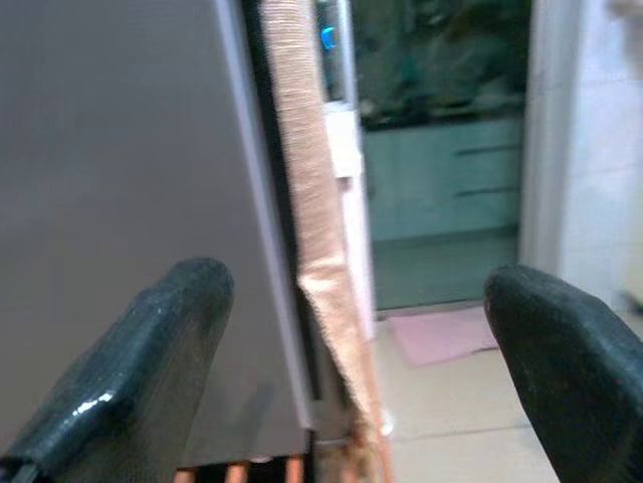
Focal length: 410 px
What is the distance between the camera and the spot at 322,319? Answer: Roughly 28.0 centimeters from the viewpoint.
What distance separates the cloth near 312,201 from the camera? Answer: It's roughly 26.8 centimeters from the lens.
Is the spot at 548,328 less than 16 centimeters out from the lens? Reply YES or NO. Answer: YES
